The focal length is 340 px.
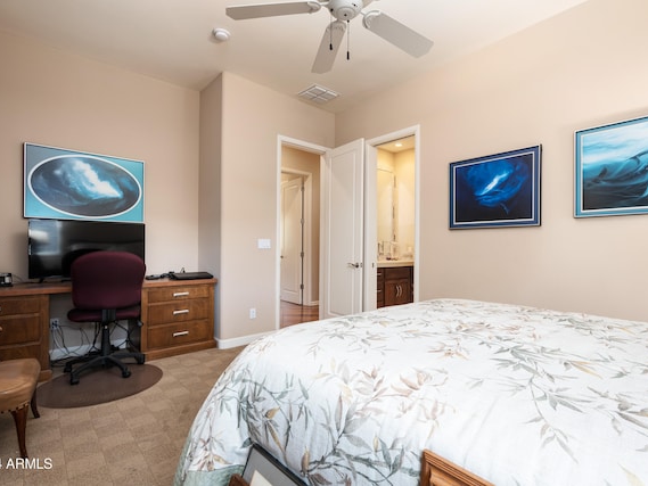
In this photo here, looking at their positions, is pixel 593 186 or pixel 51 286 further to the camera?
pixel 51 286

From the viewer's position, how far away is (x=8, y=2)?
2.63 metres

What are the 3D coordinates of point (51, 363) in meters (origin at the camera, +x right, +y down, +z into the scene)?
(-2.46, 1.09, 3.13)

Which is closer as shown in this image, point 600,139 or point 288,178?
point 600,139

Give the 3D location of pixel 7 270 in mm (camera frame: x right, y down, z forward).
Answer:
(-2777, 240, 3054)

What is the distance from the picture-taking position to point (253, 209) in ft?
12.6

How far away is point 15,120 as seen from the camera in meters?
3.08

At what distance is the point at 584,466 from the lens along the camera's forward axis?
20.5 inches

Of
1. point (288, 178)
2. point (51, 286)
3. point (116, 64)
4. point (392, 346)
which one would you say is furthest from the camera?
point (288, 178)

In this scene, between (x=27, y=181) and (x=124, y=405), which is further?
(x=27, y=181)

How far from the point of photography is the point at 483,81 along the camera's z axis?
9.73ft

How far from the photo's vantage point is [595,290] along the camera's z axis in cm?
230

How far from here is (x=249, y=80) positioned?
3.78 m

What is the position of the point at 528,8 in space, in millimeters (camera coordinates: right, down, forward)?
(1542, -1761, 2477)

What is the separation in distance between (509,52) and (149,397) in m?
3.93

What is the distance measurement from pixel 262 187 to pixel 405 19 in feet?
7.13

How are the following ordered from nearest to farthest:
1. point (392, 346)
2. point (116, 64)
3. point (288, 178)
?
point (392, 346), point (116, 64), point (288, 178)

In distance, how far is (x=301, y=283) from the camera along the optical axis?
6299 mm

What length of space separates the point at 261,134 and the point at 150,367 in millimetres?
2643

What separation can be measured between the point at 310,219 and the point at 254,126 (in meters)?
2.52

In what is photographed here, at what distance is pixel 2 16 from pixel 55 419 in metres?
3.13

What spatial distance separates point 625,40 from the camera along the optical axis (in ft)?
7.19

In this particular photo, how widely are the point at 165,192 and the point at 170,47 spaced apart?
1474mm
